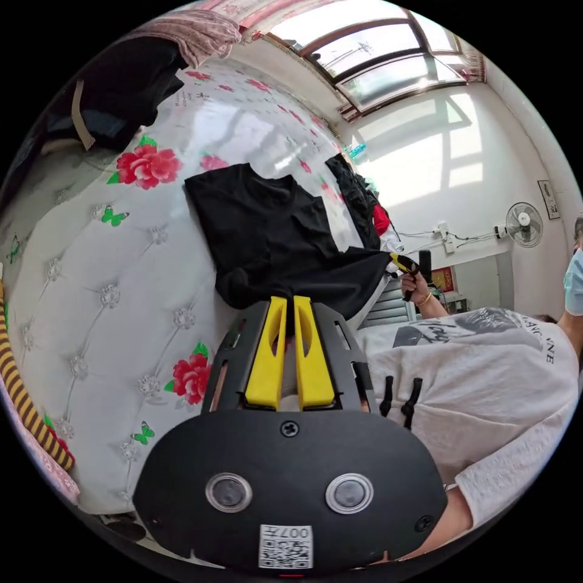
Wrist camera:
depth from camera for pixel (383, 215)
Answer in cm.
120.7cm.
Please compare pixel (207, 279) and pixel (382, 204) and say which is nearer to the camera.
Pixel (207, 279).
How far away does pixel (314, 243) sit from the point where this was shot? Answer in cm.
56.4cm.
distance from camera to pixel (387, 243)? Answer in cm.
118.8cm.
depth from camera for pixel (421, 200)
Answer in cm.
152.9cm.
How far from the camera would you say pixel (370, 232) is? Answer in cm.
110.3cm.
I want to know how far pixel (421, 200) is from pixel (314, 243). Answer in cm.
204.5cm.
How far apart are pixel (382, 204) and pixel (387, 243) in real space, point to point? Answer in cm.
111.2cm.
